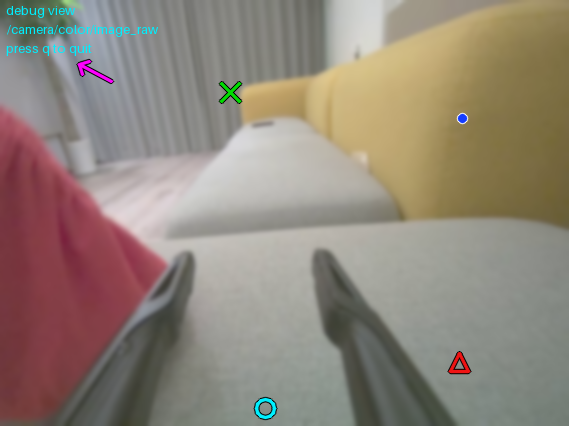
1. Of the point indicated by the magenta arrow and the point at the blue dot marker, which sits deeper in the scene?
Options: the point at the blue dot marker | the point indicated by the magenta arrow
the point indicated by the magenta arrow
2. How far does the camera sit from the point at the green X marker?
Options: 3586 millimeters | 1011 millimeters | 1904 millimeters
3586 millimeters
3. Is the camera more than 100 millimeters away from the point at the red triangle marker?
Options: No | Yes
Yes
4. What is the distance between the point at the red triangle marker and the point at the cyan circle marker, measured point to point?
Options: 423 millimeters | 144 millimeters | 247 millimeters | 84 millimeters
144 millimeters
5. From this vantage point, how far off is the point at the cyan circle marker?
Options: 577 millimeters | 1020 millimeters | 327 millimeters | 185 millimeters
185 millimeters
